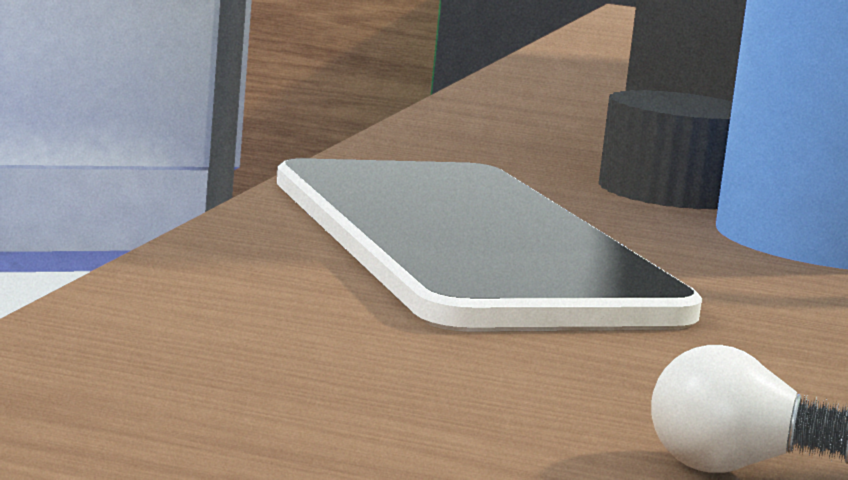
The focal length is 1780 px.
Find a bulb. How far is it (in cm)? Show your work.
Location: (738, 413)
Edges: (749, 355), (749, 464)
Size in the image = 464 - 355 = 109 px
Actual size ≈ 2.1 cm
Distance from the camera = focal length × actual size / size in the image = 1780 × 2.1 / 109 = 34.3 cm
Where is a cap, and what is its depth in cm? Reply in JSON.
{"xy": [665, 148], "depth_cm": 58.1}
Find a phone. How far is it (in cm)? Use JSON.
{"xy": [483, 249], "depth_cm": 47.1}
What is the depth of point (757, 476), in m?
0.350
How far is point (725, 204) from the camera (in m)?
0.551
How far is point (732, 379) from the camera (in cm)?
33.8
